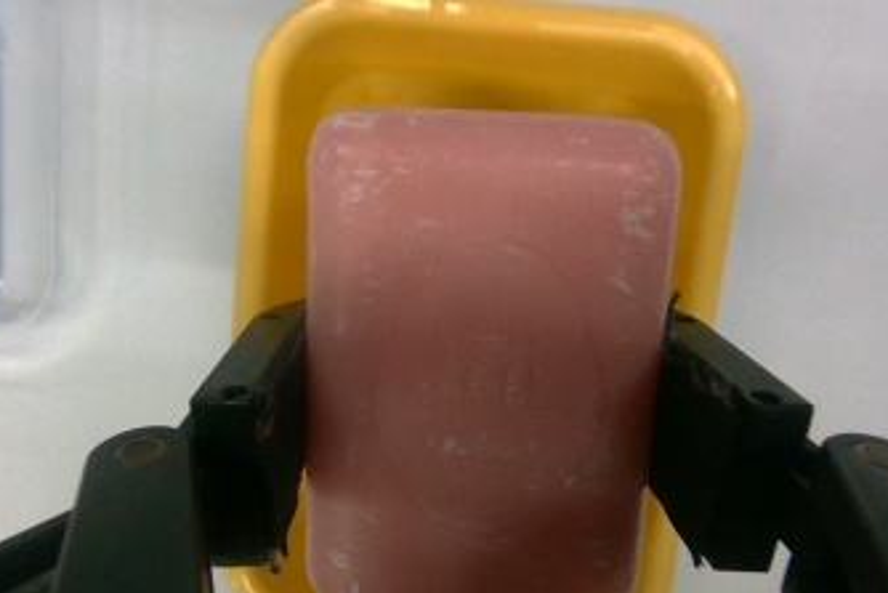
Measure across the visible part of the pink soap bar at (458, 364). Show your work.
Actual size ≈ 4.5 cm
Edges: (310, 359), (656, 371)
Size in the image = sqrt((656 - 310)^2 + (371 - 359)^2) = 346 px
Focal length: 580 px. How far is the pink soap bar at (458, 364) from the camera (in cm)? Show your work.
Depth = focal length * actual size / size in the image = 580 * 4.5 / 346 = 7.5 cm
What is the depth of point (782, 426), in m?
0.063
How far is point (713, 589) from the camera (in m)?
0.156
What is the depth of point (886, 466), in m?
0.062
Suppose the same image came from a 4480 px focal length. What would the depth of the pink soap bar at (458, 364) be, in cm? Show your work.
Depth = focal length * actual size / size in the image = 4480 * 4.5 / 346 = 58.3 cm
